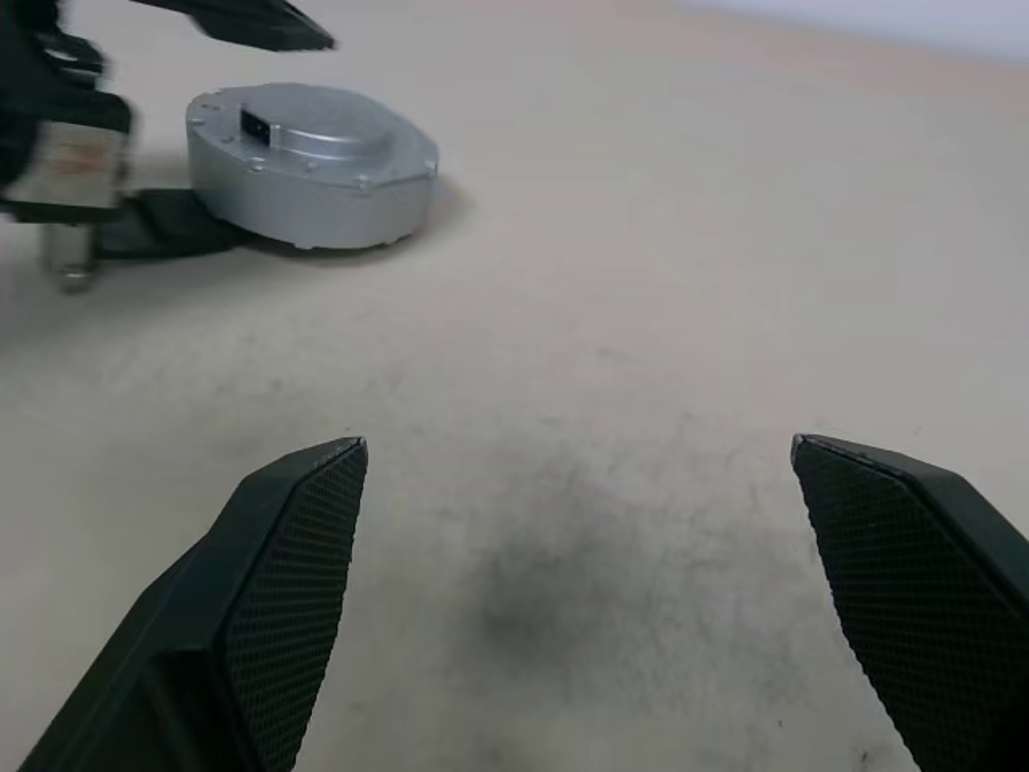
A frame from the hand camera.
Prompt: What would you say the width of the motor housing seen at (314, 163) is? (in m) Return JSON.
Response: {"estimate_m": 0.085}

